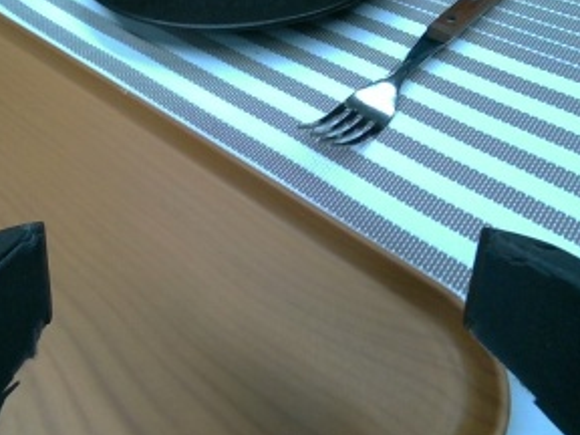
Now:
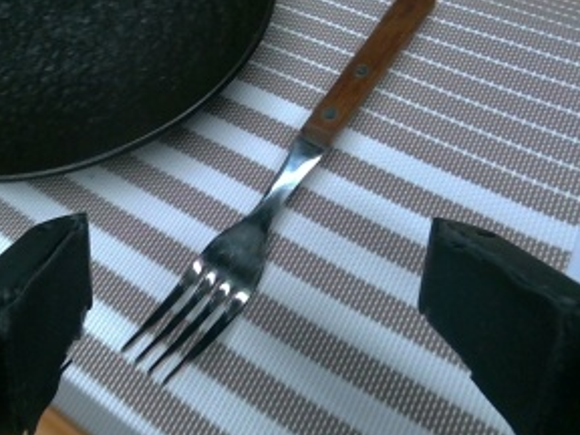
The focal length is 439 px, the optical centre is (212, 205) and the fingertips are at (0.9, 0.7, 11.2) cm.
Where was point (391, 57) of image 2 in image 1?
out of view
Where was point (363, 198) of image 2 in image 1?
[474, 81]
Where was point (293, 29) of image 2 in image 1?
out of view
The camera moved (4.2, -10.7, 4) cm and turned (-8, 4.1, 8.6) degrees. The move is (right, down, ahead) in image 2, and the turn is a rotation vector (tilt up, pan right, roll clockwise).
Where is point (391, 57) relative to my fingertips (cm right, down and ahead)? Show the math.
In image 1: out of view, so can't triangulate
Estimated depth ≈ 18.9 cm
Right of the camera = (x − centre x) × depth / focal length = (391 − 212) × 18.9 / 439 = 7.7 cm
Down from the camera = (y − centre y) × depth / focal length = (57 − 205) × 18.9 / 439 = -6.4 cm
Offset = (right, down, depth) − fingertips = (7.7, -6.4, 18.9) − (0.9, 0.7, 11.2) = (6.8, -7.1, 7.7) cm
If I closed now, would that point be between the fingertips? no
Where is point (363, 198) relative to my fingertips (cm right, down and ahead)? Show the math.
In image 1: (474, 81)
Lens distortion: small
Without the rotation = (474, 81) rotated by (8, -4.1, -8.6) degrees = (420, -19)
Disparity in y = -19 − 198 = -217 px
Pixels from centre = -19 − 205 = -224 px
Depth = (focal length × move down − pixels from centre × move ahead) / disparity = (439 × (-10.7) − (-224) × 4) / (-217) = (-4697.3 − (-896)) / (-217) = -3801.3 / (-217) = 17.5 cm
Right of the camera = (x − centre x) × depth / focal length = (363 − 212) × 17.5 / 439 = 6.0 cm
Down from the camera = (y − centre y) × depth / focal length = (198 − 205) × 17.5 / 439 = -0.3 cm
Offset = (right, down, depth) − fingertips = (6.0, -0.3, 17.5) − (0.9, 0.7, 11.2) = (5.1, -1.0, 6.3) cm
If I closed now, would that point be between the fingertips? no
